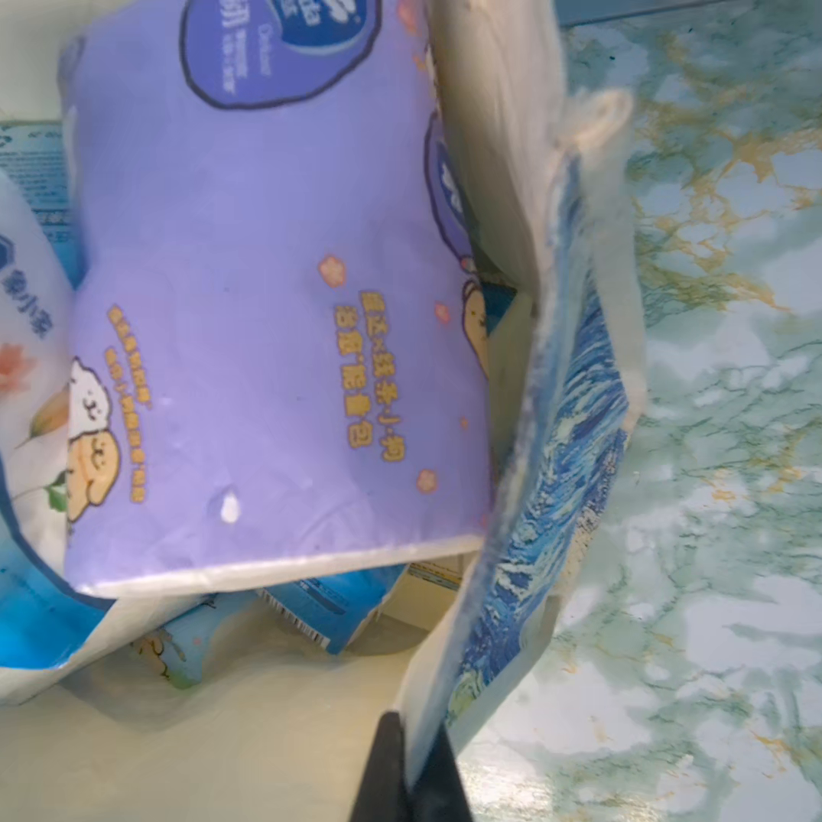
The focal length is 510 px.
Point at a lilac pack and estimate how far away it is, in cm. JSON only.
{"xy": [281, 355], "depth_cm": 9.3}
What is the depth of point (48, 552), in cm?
12.5
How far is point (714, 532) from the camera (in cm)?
32.8
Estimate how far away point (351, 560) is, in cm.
9.0
